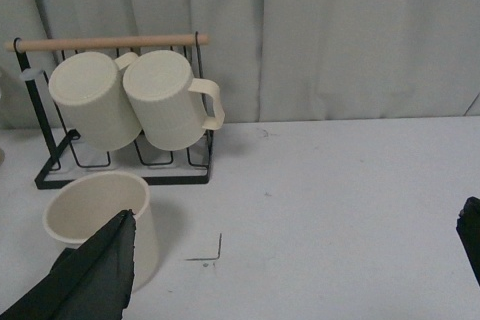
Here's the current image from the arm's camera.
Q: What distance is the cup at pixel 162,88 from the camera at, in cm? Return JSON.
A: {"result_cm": 42.0}
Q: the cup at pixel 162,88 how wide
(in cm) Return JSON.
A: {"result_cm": 8.8}
